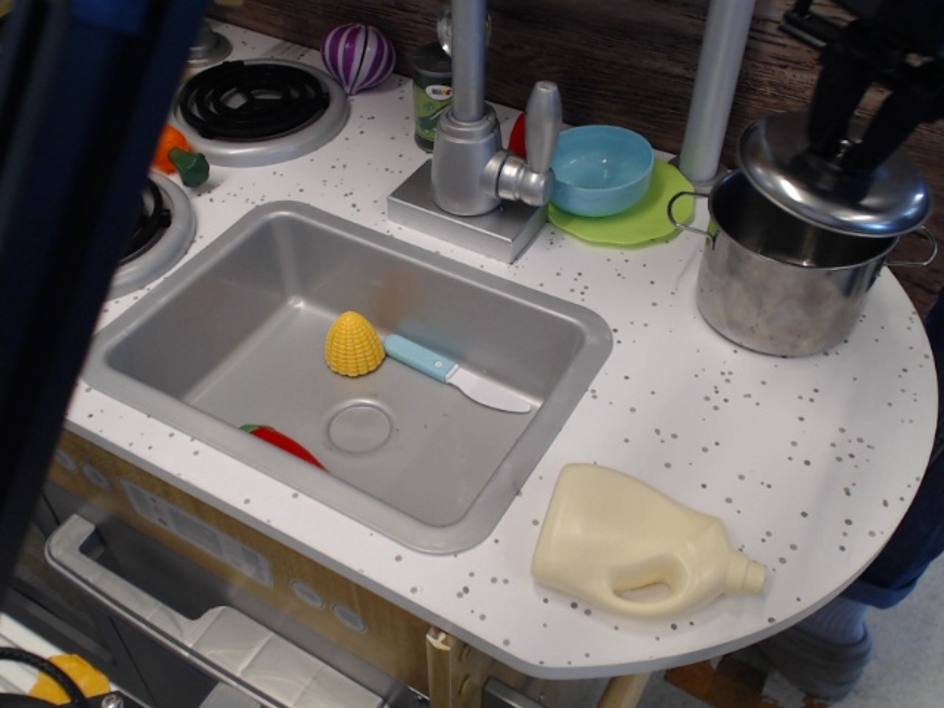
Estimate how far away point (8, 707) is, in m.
0.264
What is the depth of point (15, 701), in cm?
26.5
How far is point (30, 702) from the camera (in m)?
0.265
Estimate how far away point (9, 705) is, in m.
0.265
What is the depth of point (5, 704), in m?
0.265
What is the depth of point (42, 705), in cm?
26.5
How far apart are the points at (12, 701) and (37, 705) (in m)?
0.008
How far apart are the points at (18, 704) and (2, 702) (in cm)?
0.5
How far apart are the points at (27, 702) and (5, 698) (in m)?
0.007
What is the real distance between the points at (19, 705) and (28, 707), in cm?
0.3
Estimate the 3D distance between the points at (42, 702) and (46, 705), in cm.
0.2
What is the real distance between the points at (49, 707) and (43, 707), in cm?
0.2
